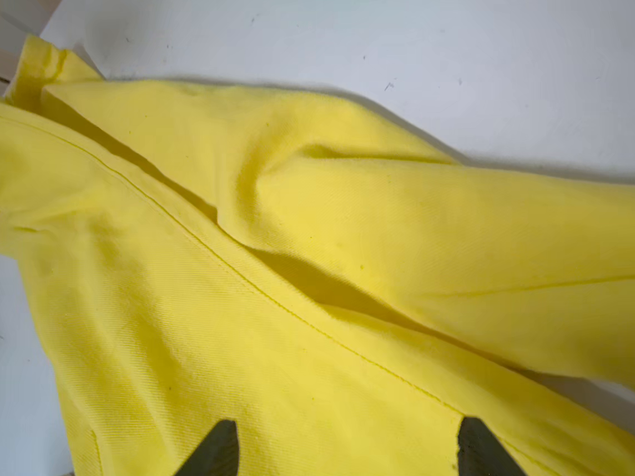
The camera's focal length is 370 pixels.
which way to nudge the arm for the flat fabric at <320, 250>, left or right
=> left
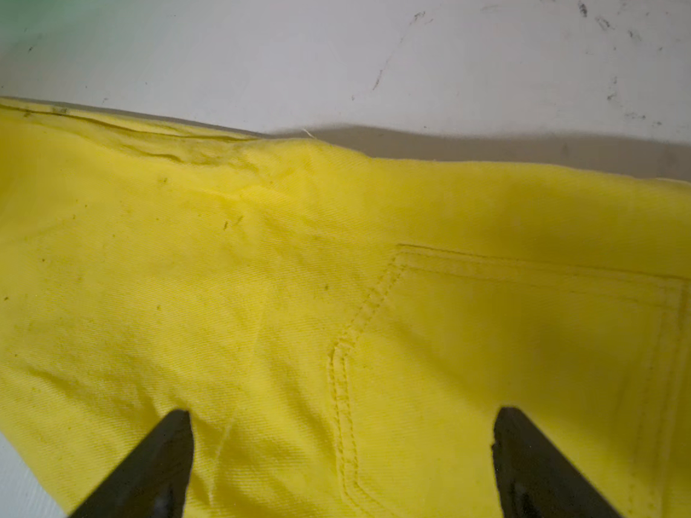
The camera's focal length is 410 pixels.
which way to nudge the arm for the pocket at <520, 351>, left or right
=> right
